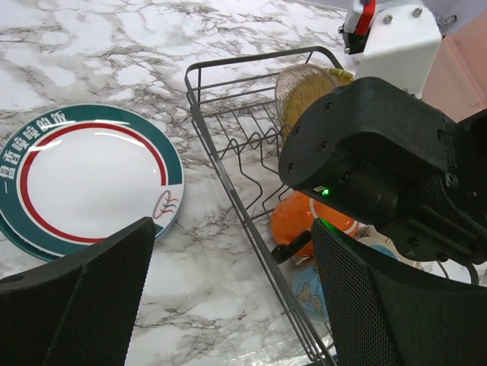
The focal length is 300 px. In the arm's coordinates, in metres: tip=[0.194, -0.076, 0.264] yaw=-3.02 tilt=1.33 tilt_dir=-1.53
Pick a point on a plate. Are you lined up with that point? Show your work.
Plate: pixel (87, 169)
Spot straight below the gripper: (178, 286)
Offset right in the picture ≈ -0.125 m
Offset up in the picture ≈ 0.128 m
Picture right, in the arm's axes = (cos(yaw), sin(yaw)) = (cos(-3.02), sin(-3.02)) = (-0.993, -0.121)
Picture up, in the arm's axes = (-sin(yaw), cos(yaw)) = (0.121, -0.993)
Move = offset right × picture right + offset up × picture up = -0.125 × (-0.993, -0.121) + 0.128 × (0.121, -0.993) = (0.140, -0.112) m
New position = tip + move = (0.194, -0.076) + (0.140, -0.112) = (0.334, -0.188) m
Length of the move = √(0.140² + (-0.112)²) = 0.179 m
Lined up (within 0.02 m)? 0.179 ≥ 0.02, so no
